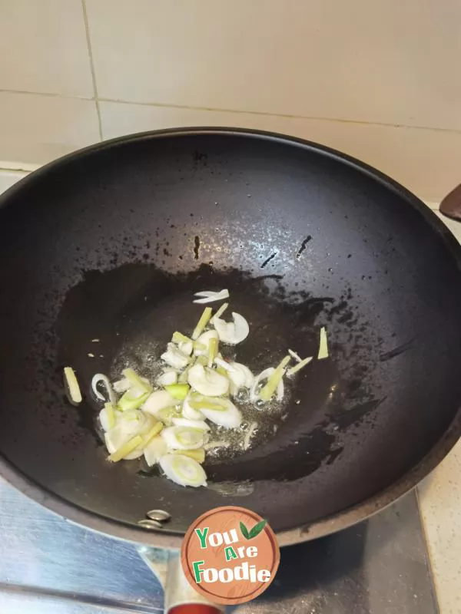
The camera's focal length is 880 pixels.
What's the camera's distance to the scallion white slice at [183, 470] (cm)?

approx. 58.7 cm

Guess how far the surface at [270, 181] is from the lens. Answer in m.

approx. 0.682 m

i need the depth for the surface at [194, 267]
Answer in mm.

approx. 703 mm

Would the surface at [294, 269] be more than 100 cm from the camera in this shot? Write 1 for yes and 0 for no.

0

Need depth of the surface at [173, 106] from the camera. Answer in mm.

approx. 714 mm

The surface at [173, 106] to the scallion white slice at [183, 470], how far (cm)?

approx. 30.0 cm

